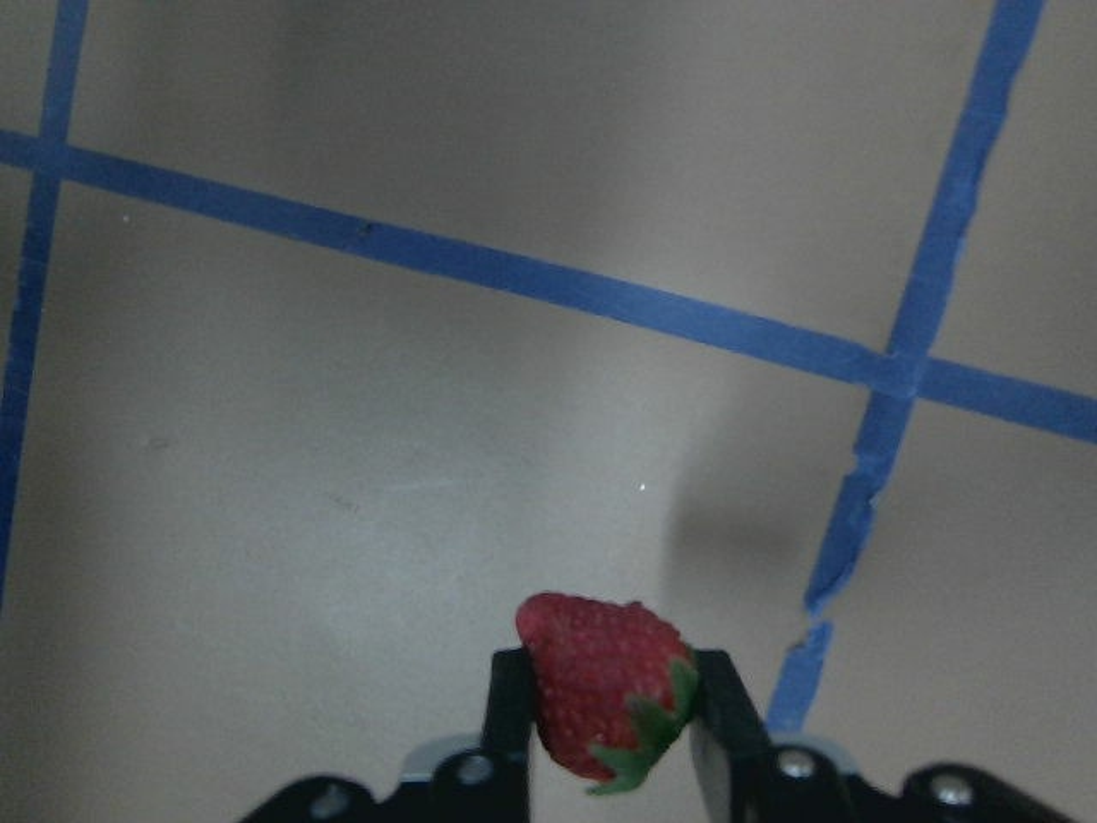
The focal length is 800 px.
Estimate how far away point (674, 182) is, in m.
0.193
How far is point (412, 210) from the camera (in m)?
0.208
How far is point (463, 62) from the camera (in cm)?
20.1
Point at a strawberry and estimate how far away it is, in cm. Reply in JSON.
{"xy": [614, 669], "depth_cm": 13.6}
